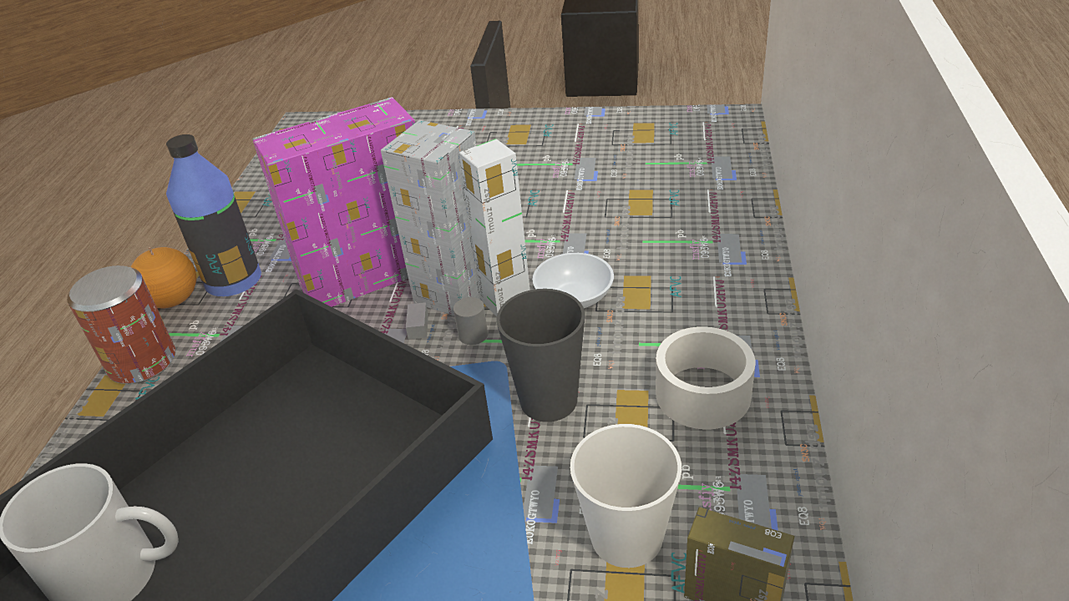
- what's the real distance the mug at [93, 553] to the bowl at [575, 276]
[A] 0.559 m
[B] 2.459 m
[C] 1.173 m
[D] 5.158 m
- [A] 0.559 m
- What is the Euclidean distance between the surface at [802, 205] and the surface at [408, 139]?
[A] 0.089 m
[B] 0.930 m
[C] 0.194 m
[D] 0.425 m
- [D] 0.425 m
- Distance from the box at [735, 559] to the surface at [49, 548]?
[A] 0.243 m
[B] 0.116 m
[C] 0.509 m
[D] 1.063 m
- [C] 0.509 m
